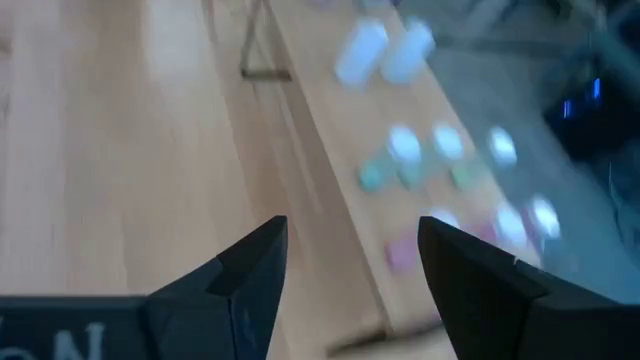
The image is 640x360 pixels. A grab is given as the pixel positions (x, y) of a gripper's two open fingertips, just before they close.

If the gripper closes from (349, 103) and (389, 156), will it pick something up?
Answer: No

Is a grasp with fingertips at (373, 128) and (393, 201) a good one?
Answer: Yes

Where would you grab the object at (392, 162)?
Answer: [[366, 143], [409, 185]]

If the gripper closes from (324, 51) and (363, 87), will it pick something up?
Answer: No

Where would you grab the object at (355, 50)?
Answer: [[337, 41], [383, 69]]

